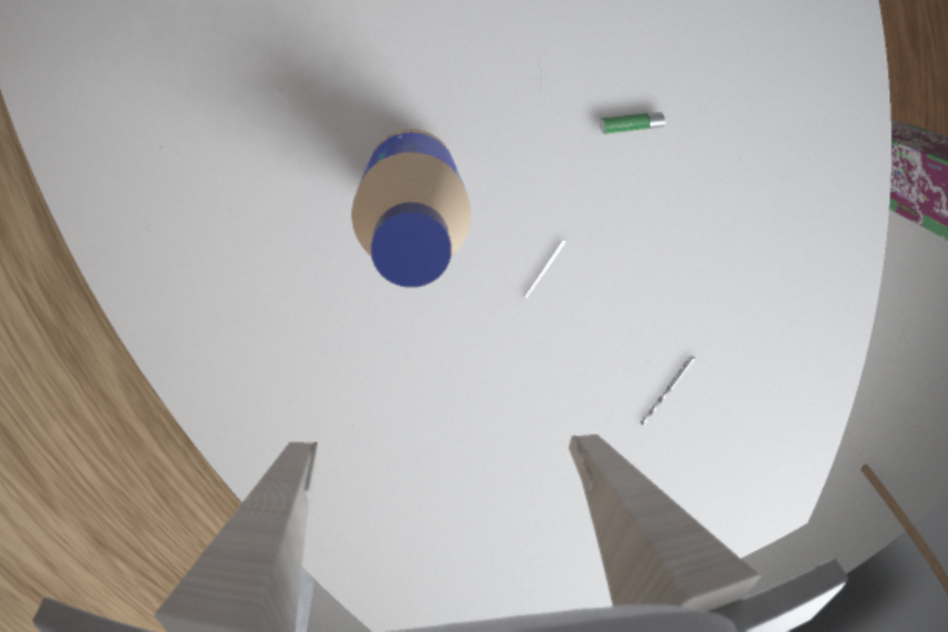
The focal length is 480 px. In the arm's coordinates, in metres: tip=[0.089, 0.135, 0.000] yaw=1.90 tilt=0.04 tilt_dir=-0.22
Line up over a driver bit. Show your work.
Driver bit: pixel (545, 267)
Spot straight below the gripper: (432, 272)
Offset right in the image ≈ 0.084 m
Offset up in the image ≈ -0.055 m
Image right, in the arm's axes = (cos(yaw), sin(yaw)) = (cos(1.90), sin(1.90)) = (-0.323, 0.946)
Image up, in the arm's axes = (-sin(yaw), cos(yaw)) = (-0.946, -0.323)
Move = offset right * image right + offset up * image up = 0.084 * (-0.323, 0.946) + (-0.055) * (-0.946, -0.323) = (0.025, 0.097) m
Goal = tip + move = (0.089, 0.135) + (0.025, 0.097) = (0.114, 0.232) m
Length of the move = sqrt(0.025^2 + 0.097^2) = 0.100 m
Lined up before moving (within 0.02 m)? 0.100 >= 0.02, so no
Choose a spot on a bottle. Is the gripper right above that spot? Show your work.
Bottle: pixel (411, 201)
Spot straight below the gripper: (432, 272)
Offset right in the image ≈ -0.008 m
Offset up in the image ≈ 0.022 m
Image right, in the arm's axes = (cos(yaw), sin(yaw)) = (cos(1.90), sin(1.90)) = (-0.323, 0.946)
Image up, in the arm's axes = (-sin(yaw), cos(yaw)) = (-0.946, -0.323)
Move = offset right * image right + offset up * image up = -0.008 * (-0.323, 0.946) + 0.022 * (-0.946, -0.323) = (-0.018, -0.015) m
Goal = tip + move = (0.089, 0.135) + (-0.018, -0.015) = (0.071, 0.120) m
Length of the move = sqrt((-0.018)^2 + (-0.015)^2) = 0.023 m
Lined up (within 0.02 m)? 0.023 >= 0.02, so no
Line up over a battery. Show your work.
Battery: pixel (632, 123)
Spot straight below the gripper: (432, 272)
Offset right in the image ≈ 0.129 m
Offset up in the image ≈ 0.048 m
Image right, in the arm's axes = (cos(yaw), sin(yaw)) = (cos(1.90), sin(1.90)) = (-0.323, 0.946)
Image up, in the arm's axes = (-sin(yaw), cos(yaw)) = (-0.946, -0.323)
Move = offset right * image right + offset up * image up = 0.129 * (-0.323, 0.946) + 0.048 * (-0.946, -0.323) = (-0.087, 0.107) m
Goal = tip + move = (0.089, 0.135) + (-0.087, 0.107) = (0.002, 0.242) m
Length of the move = sqrt((-0.087)^2 + 0.107^2) = 0.138 m
Lined up before moving (within 0.02 m)? 0.138 >= 0.02, so no
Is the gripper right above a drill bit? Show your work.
Drill bit: pixel (669, 388)
Spot straight below the gripper: (432, 272)
Offset right in the image ≈ 0.217 m
Offset up in the image ≈ -0.168 m
Image right, in the arm's axes = (cos(yaw), sin(yaw)) = (cos(1.90), sin(1.90)) = (-0.323, 0.946)
Image up, in the arm's axes = (-sin(yaw), cos(yaw)) = (-0.946, -0.323)
Move = offset right * image right + offset up * image up = 0.217 * (-0.323, 0.946) + (-0.168) * (-0.946, -0.323) = (0.089, 0.260) m
Goal = tip + move = (0.089, 0.135) + (0.089, 0.260) = (0.178, 0.395) m
Length of the move = sqrt(0.089^2 + 0.260^2) = 0.275 m
Lined up (within 0.02 m)? 0.275 >= 0.02, so no
